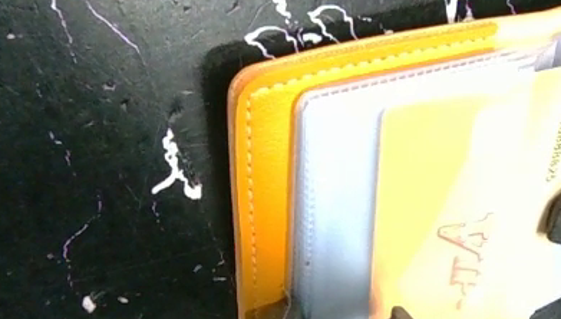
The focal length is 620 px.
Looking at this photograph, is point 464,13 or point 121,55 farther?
point 464,13

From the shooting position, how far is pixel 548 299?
177 mm

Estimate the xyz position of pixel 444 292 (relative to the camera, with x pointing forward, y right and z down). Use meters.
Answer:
(0.156, 0.043, 0.035)

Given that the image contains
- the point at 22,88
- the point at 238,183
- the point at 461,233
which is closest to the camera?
the point at 22,88

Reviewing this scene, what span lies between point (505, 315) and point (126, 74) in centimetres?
12.7

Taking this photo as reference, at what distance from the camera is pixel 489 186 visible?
144 mm

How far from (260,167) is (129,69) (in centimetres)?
2.9

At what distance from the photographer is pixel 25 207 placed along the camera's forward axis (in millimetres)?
106

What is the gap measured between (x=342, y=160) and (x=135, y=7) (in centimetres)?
4.6

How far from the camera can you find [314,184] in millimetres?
122

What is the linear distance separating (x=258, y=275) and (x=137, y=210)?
0.099 feet

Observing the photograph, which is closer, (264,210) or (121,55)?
(121,55)

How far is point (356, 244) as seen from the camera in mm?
136

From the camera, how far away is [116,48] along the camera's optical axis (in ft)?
0.337

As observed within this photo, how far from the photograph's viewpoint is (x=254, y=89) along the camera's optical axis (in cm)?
11.1

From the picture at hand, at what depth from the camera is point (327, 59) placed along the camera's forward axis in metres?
0.113

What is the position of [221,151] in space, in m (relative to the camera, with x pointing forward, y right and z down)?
(0.121, -0.011, -0.001)

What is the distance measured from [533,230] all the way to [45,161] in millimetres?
118

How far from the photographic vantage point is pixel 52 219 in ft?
0.360

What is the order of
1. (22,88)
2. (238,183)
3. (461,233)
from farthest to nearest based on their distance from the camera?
1. (461,233)
2. (238,183)
3. (22,88)

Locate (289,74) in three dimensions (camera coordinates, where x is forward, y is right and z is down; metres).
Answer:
(0.112, 0.002, -0.015)

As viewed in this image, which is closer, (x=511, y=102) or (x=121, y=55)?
(x=121, y=55)

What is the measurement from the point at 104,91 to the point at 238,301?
0.183 ft
